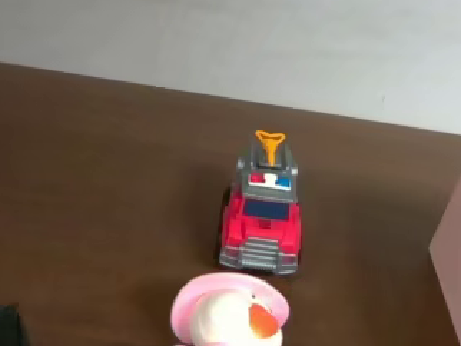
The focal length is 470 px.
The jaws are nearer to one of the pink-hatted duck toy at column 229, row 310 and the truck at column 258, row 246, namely the pink-hatted duck toy.
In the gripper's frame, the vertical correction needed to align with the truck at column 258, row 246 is 12.1 cm down.
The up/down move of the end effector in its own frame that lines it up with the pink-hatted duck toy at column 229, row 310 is 10.1 cm down.
